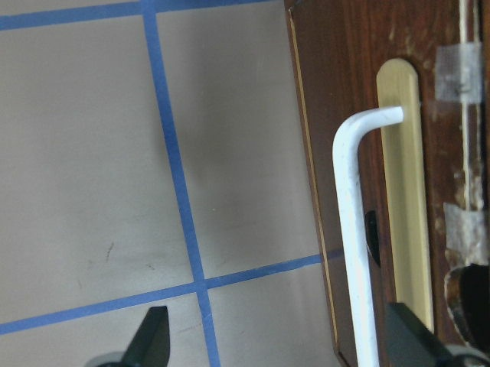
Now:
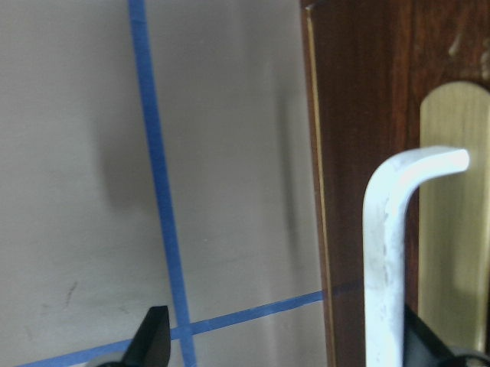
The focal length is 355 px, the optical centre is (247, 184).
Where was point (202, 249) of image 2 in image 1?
[212, 217]
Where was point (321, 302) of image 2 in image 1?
[319, 264]
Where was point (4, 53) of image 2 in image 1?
[53, 66]
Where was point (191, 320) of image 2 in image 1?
[205, 277]
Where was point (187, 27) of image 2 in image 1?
[190, 35]
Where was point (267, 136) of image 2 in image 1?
[262, 121]
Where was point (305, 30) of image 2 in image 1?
[289, 29]
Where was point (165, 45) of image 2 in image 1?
[173, 51]
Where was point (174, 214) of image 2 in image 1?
[187, 188]
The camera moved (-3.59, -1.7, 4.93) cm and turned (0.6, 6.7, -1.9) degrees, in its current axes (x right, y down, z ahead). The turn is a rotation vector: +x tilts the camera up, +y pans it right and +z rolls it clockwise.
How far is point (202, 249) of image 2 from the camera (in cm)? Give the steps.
Same point in image 1: (212, 217)
Lens distortion: small
Without the rotation = (212, 217) rotated by (-0.6, -6.7, 1.9) degrees = (168, 220)
Shift in x = 168 − 202 = -34 px
Pixels from centre = 168 − 247 = -79 px
Depth = (focal length × move right − pixels from centre × move ahead) ÷ shift = (355 × (-3.59) − (-79) × 4.93) ÷ (-34) = (-1274.45 − (-389.47)) ÷ (-34) = -884.98 ÷ (-34) = 26.0 cm
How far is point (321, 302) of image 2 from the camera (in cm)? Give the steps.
Same point in image 1: (319, 264)
Lens distortion: small
Without the rotation = (319, 264) rotated by (-0.6, -6.7, 1.9) degrees = (274, 268)
Shift in x = 274 − 321 = -47 px
Pixels from centre = 274 − 247 = 27 px
Depth = (focal length × move right − pixels from centre × move ahead) ÷ shift = (355 × (-3.59) − 27 × 4.93) ÷ (-47) = (-1274.45 − 133.11) ÷ (-47) = -1407.56 ÷ (-47) = 29.9 cm
